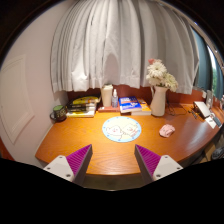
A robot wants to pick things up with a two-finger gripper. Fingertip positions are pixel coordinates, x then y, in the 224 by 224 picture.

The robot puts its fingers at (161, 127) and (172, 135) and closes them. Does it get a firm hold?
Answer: Yes

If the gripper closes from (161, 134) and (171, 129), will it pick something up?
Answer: No

